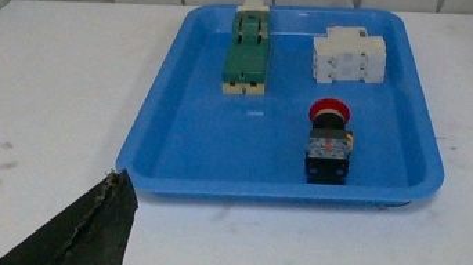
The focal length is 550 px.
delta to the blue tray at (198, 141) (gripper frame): Left 0.10 m, down 0.25 m, forward 0.33 m.
